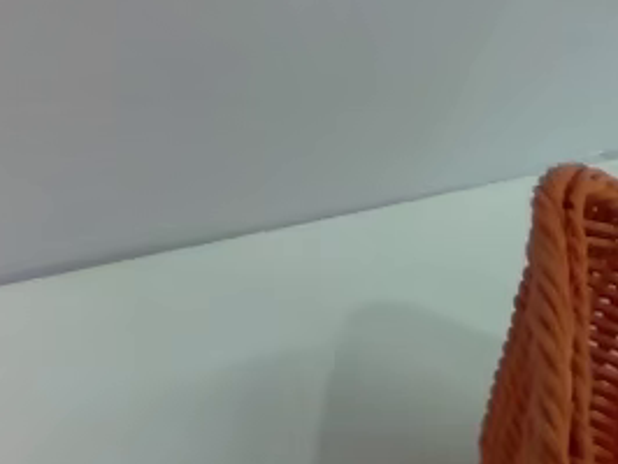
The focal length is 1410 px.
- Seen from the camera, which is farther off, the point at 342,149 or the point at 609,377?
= point at 342,149
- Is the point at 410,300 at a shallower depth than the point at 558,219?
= No.
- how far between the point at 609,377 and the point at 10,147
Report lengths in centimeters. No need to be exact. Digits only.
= 19
